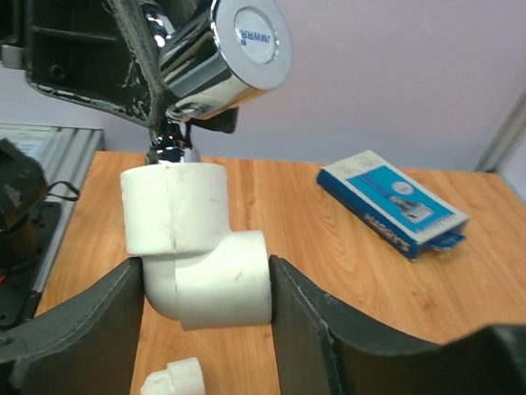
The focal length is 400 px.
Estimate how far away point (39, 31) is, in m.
0.157
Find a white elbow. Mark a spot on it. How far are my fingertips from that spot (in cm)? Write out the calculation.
Where the fingertips would meet: pixel (191, 268), depth: about 14.9 cm
White elbow: pixel (185, 222), depth: about 12.5 cm
Ahead = object depth - fingertip depth = 12.5 - 14.9 = -2.4 cm
Right of the fingertips: about -0.1 cm
Down from the fingertips: about -1.7 cm
Straight-line distance = sqrt(ahead^2 + right^2 + down^2) = sqrt((-2.4)^2 + (-0.1)^2 + (-1.7)^2) = 2.9 cm
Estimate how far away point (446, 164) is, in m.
0.751
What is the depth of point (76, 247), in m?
0.512
